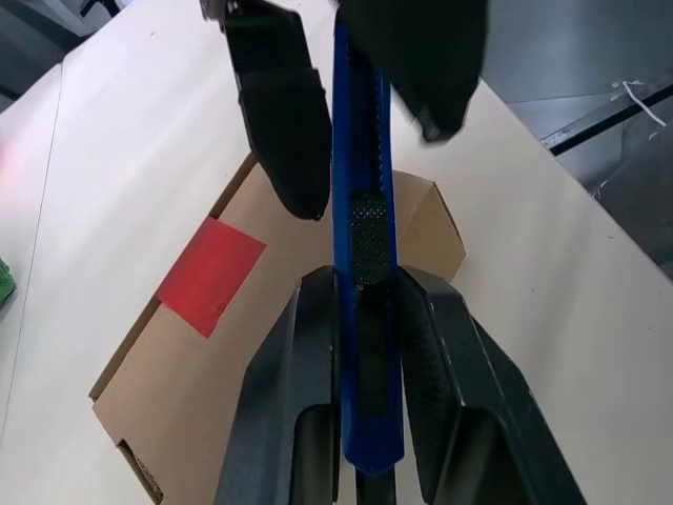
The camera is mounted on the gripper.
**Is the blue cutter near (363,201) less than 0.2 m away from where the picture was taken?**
Yes

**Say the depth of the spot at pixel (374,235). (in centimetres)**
About 9.7 cm from the camera.

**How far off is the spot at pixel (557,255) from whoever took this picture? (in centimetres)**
Around 17.8 cm.

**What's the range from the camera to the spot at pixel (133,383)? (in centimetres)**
Its depth is about 17.4 cm.

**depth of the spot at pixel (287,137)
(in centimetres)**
It's about 13.2 cm away.

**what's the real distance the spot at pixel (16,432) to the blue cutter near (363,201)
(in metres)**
The distance is about 0.374 m.

